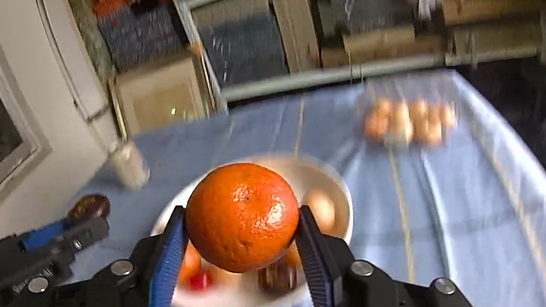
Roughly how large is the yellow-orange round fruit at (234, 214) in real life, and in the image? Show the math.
True size ≈ 4.3 cm
Endpoints: (189, 198), (292, 236)
Apparent size = √((292 - 189)² + (236 - 198)²) = 110 px
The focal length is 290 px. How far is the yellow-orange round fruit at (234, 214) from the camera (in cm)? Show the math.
Depth = focal length · true size / apparent size = 290 · 4.3 / 110 = 11.3 cm
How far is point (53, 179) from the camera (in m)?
1.241
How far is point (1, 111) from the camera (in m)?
1.096
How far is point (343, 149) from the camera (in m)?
0.439
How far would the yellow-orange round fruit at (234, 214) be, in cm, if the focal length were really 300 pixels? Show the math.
Depth = focal length · true size / apparent size = 300 · 4.3 / 110 = 11.7 cm
